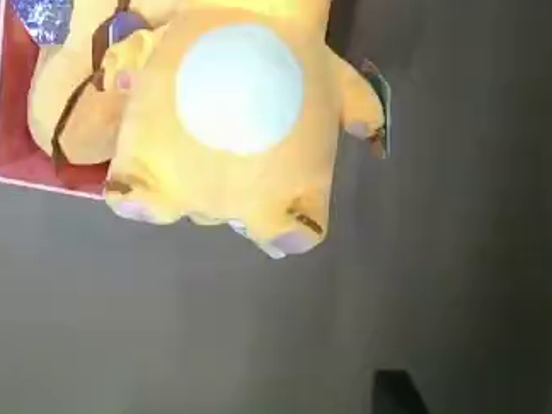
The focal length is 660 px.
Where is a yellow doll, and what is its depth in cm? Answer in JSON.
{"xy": [242, 97], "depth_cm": 38.6}
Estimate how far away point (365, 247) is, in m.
0.635
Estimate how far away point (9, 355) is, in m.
0.684
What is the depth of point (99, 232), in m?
0.643
